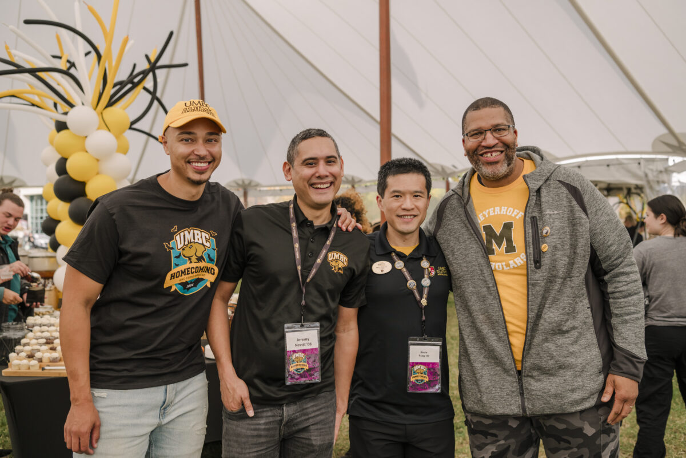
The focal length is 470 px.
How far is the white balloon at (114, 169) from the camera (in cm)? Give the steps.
Edges: (98, 167), (131, 167)
Real size ≈ 29.4 cm
Apparent size = 131 - 98 = 33 px
Distance = focal length × real size / apparent size = 470 × 29.4 / 33 = 418.7 cm
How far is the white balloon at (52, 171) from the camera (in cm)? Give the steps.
Edges: (50, 164), (54, 182)
Real size ≈ 18.6 cm
Apparent size = √((54 - 50)² + (182 - 164)²) = 18 px
Distance = focal length × real size / apparent size = 470 × 18.6 / 18 = 485.7 cm
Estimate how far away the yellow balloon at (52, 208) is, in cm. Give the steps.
Edges: (54, 196), (53, 218)
Real size ≈ 20.9 cm
Apparent size = √((54 - 53)² + (218 - 196)²) = 22 px
Distance = focal length × real size / apparent size = 470 × 20.9 / 22 = 446.5 cm
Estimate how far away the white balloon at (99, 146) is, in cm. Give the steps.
Edges: (84, 144), (117, 144)
Real size ≈ 28.1 cm
Apparent size = 117 - 84 = 33 px
Distance = focal length × real size / apparent size = 470 × 28.1 / 33 = 400.2 cm
